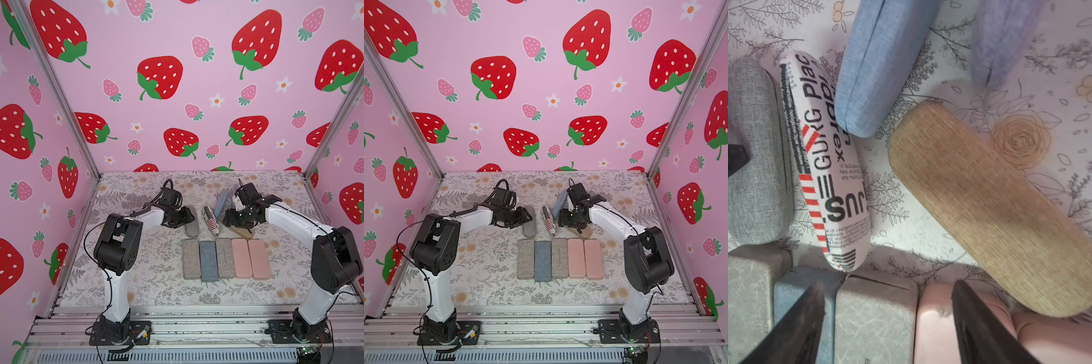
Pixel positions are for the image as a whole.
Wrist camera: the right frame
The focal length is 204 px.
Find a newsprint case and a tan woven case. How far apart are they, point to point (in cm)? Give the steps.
Newsprint case: at (833, 163), depth ≈ 15.0 cm
Tan woven case: at (996, 205), depth ≈ 13.9 cm
Difference in the image plane ≈ 11.8 cm
Depth difference = 15.0 - 13.9 = 1.1 cm
Straight-line distance = sqrt(difference in the image plane^2 + depth difference^2) = sqrt(11.8^2 + 1.1^2) = 11.9 cm
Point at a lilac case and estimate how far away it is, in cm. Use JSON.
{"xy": [1003, 40], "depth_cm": 11.1}
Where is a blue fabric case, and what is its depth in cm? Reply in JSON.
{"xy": [879, 63], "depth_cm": 13.4}
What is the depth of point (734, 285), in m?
0.204
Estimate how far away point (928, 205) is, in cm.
15.3
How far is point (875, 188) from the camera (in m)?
0.185
